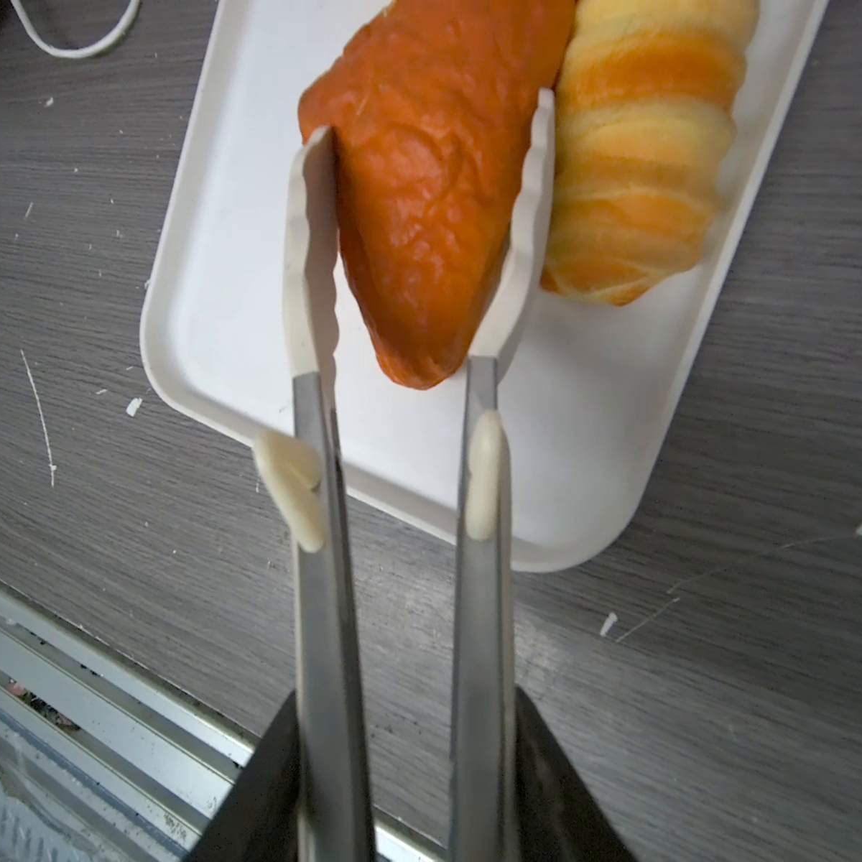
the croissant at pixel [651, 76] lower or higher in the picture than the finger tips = higher
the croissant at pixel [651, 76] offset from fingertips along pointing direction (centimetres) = 9.2
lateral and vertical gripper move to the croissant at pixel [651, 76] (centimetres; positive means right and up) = [6.7, 11.0]
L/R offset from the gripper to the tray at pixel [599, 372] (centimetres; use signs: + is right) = 6.6
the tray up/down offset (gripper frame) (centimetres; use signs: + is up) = 3.3
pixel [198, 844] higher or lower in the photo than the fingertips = lower
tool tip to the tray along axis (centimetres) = 9.0
